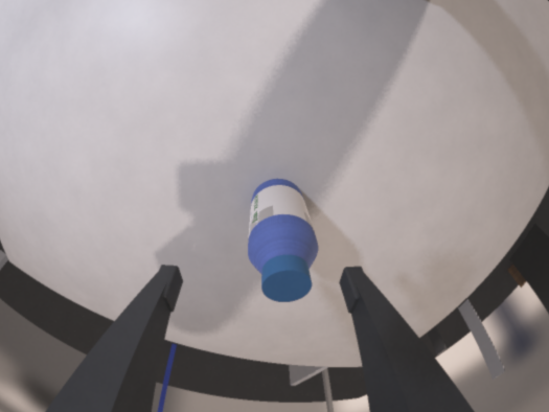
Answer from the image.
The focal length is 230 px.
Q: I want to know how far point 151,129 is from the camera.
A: 172 millimeters
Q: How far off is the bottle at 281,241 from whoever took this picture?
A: 135 millimeters
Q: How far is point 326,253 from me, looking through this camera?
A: 252 millimeters
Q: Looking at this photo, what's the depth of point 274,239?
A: 137 millimeters
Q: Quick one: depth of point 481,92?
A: 155 millimeters
